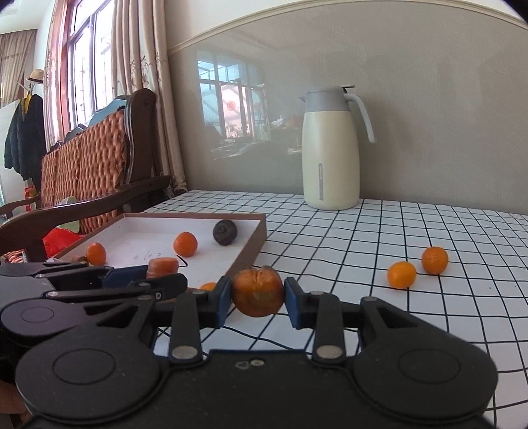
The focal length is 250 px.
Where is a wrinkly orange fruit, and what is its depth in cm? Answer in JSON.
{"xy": [257, 292], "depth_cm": 12.6}
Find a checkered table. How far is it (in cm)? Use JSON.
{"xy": [379, 231], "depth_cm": 40.6}
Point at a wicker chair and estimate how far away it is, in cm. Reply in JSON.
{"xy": [86, 172], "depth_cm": 89.1}
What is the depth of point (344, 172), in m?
0.489
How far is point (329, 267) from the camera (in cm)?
32.4
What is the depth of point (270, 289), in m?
0.126
